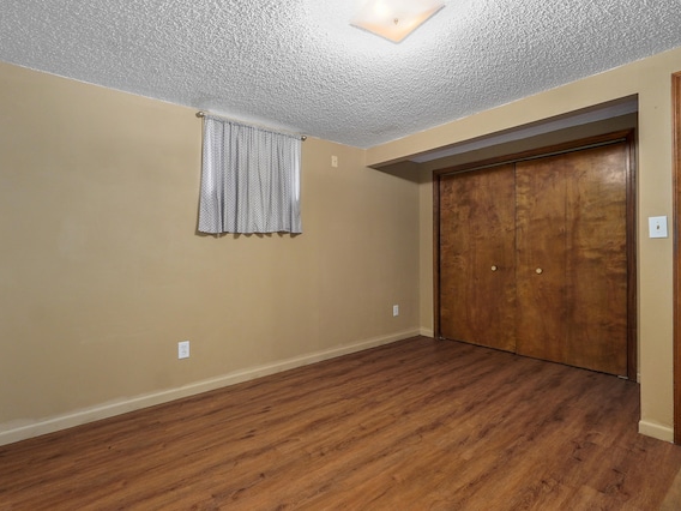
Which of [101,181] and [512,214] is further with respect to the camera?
[512,214]

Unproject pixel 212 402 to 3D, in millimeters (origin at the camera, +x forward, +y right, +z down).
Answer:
(2566, -943, 1084)

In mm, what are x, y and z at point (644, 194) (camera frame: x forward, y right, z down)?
(2065, 1791, -357)

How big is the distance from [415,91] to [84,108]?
7.28 ft

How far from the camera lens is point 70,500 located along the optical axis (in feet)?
5.09

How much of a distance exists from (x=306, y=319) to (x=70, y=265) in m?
1.92

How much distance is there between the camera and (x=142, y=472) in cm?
175

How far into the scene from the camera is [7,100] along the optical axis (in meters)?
2.03

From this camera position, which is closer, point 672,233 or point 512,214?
point 672,233

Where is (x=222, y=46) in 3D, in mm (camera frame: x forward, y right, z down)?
(1875, -637, -1128)

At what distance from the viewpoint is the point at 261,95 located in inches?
97.8

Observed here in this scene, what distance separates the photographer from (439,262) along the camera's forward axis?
14.2 feet

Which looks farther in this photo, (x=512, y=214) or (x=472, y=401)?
(x=512, y=214)

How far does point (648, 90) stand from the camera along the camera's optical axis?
2042 mm

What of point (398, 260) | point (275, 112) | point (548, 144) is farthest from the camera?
point (398, 260)

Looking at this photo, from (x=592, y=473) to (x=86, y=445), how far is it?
272 cm

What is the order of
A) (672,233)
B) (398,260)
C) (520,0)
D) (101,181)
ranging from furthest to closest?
(398,260) → (101,181) → (672,233) → (520,0)

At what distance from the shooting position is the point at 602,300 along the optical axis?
10.1 ft

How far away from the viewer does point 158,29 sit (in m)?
1.73

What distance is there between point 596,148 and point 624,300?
1.34m

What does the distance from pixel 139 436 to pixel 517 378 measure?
2852 mm

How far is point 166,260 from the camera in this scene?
2583 mm

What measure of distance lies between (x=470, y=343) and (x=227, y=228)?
9.73ft
